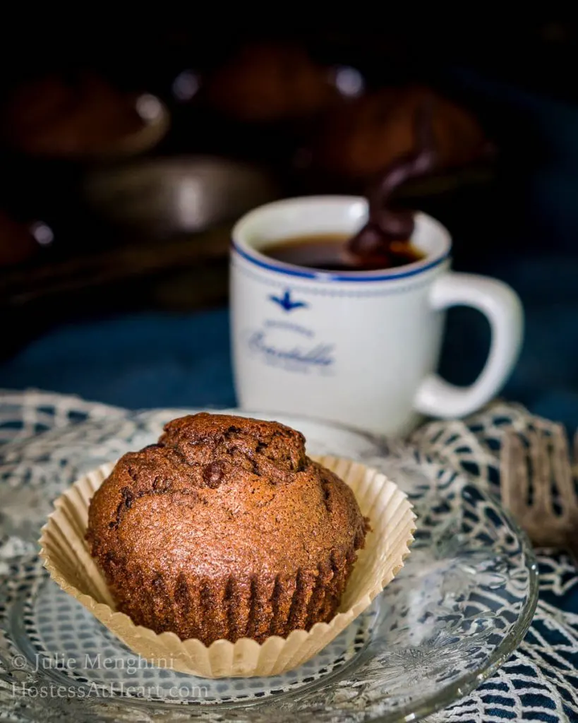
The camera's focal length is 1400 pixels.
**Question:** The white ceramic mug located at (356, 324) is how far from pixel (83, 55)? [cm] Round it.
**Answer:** 37 cm

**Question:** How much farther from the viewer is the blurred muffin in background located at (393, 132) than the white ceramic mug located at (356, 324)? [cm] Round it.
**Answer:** 16 cm

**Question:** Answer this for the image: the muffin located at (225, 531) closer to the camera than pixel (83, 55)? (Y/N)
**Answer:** Y

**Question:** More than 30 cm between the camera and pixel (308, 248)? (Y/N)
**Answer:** Y

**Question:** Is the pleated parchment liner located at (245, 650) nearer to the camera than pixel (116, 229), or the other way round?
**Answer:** The pleated parchment liner located at (245, 650)

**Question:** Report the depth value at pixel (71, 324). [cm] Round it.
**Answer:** 59 cm

